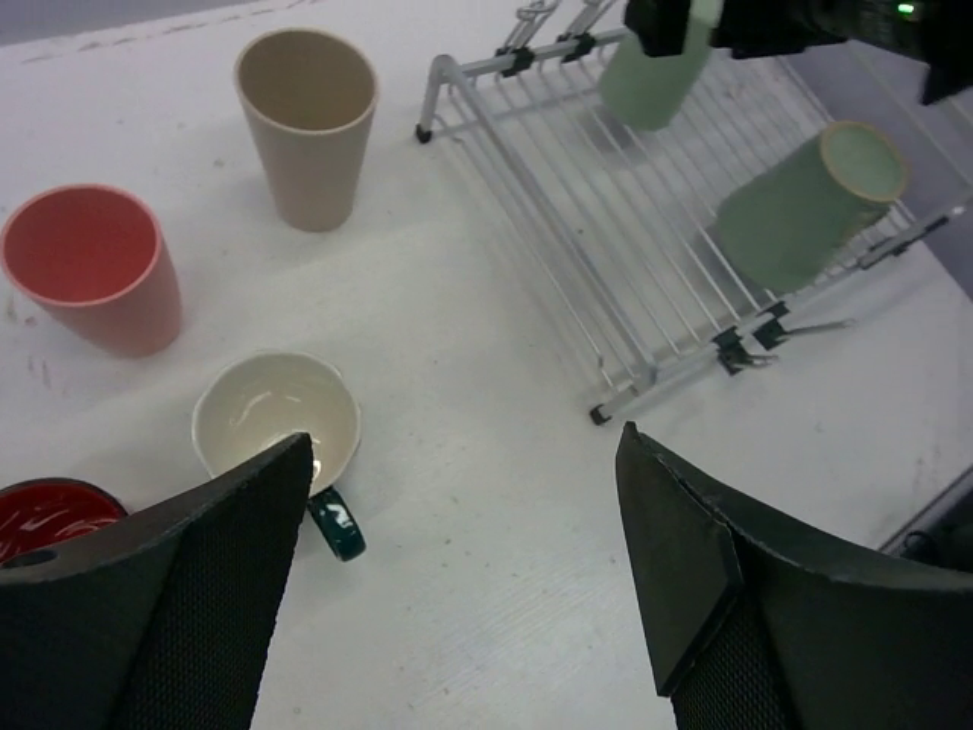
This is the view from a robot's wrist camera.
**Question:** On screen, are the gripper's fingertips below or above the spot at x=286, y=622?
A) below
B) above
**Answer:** B) above

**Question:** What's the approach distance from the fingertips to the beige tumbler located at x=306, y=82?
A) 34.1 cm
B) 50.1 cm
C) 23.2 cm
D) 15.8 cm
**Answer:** A) 34.1 cm

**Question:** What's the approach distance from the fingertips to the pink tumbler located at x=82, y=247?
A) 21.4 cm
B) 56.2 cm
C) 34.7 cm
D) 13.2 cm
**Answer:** A) 21.4 cm

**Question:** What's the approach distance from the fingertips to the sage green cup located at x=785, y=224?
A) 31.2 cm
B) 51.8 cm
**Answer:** A) 31.2 cm

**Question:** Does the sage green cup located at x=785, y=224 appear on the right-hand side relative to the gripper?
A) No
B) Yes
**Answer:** B) Yes

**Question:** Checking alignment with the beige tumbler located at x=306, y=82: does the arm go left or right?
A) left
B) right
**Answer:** A) left

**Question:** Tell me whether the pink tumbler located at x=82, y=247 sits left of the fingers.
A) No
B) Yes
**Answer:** B) Yes

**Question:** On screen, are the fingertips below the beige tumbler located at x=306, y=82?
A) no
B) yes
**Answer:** B) yes

